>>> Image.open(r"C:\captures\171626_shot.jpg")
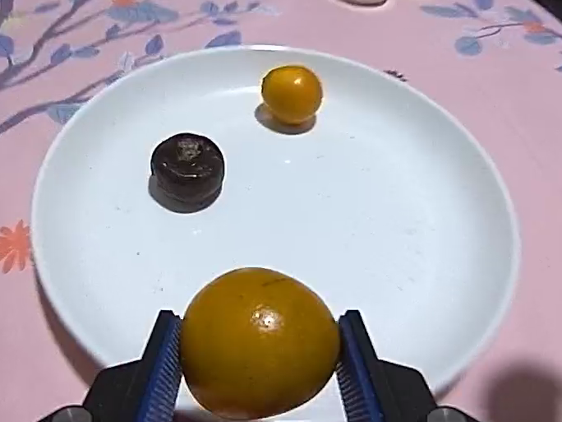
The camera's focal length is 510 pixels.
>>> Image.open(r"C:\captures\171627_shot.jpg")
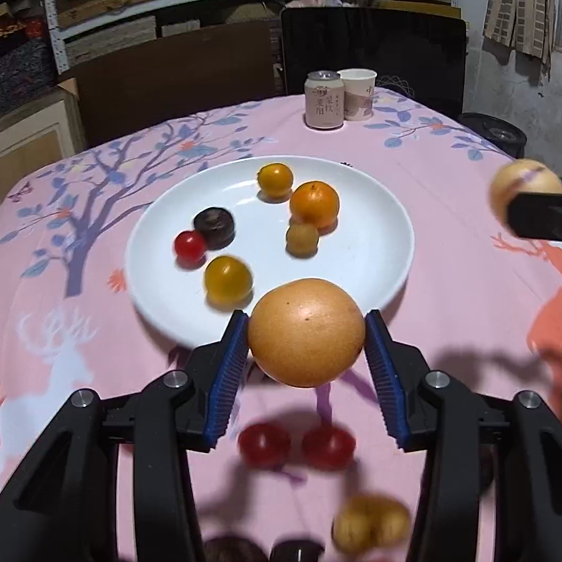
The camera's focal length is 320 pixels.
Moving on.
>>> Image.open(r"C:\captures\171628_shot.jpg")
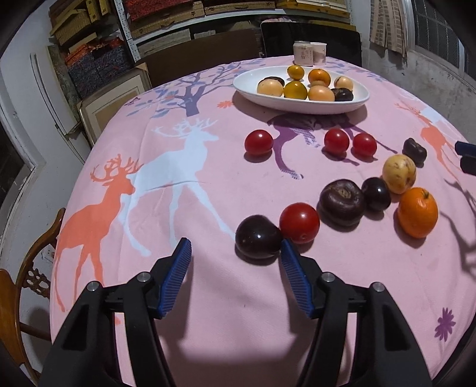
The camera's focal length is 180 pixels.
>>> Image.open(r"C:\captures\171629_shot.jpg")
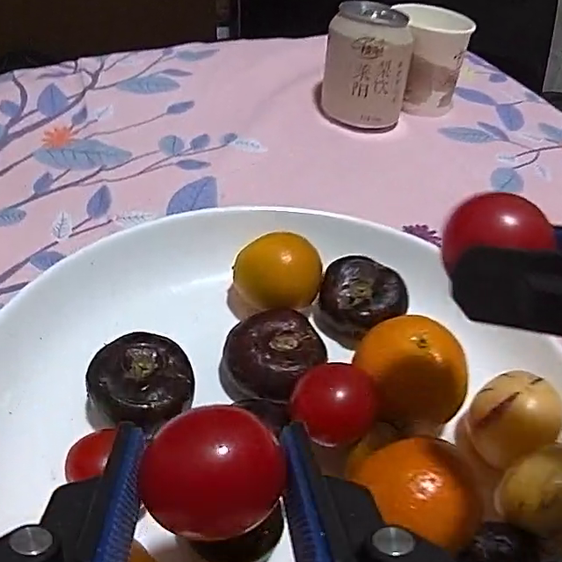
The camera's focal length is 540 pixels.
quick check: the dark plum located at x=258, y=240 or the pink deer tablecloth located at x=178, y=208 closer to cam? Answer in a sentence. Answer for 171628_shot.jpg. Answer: In the comparison between the dark plum located at x=258, y=240 and the pink deer tablecloth located at x=178, y=208, the closer to the camera is the dark plum.
